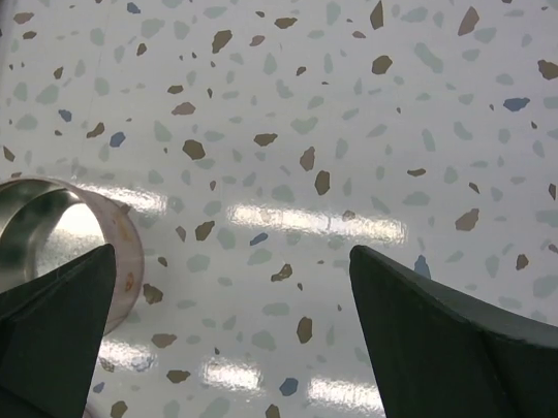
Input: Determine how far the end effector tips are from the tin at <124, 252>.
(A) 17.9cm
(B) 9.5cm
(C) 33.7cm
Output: A
